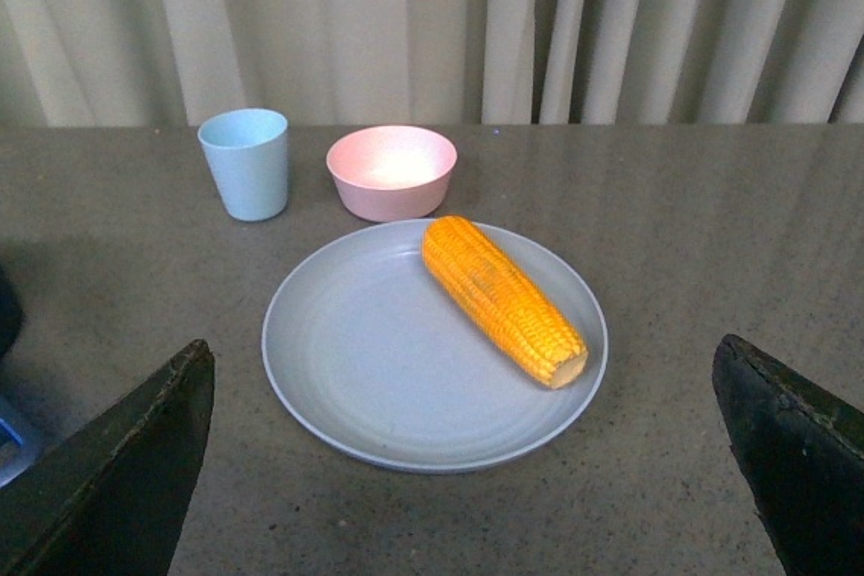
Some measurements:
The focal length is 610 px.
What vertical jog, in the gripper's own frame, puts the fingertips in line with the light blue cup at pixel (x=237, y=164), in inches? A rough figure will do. down by 6 in
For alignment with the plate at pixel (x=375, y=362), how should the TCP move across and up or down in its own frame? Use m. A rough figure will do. left by 0.03 m, then down by 0.22 m
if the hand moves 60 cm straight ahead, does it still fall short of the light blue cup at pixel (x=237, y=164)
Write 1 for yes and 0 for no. 0
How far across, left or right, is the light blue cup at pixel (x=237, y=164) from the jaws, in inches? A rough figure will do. left by 6 in
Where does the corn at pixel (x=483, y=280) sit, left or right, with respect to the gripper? right
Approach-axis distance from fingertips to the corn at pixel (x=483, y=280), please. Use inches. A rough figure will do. 10 in
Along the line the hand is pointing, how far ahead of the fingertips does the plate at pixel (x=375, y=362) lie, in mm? 227 mm
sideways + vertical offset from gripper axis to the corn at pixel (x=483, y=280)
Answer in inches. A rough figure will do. right by 2 in, then down by 7 in
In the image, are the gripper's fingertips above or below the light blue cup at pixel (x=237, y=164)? below
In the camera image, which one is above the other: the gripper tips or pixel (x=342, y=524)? the gripper tips
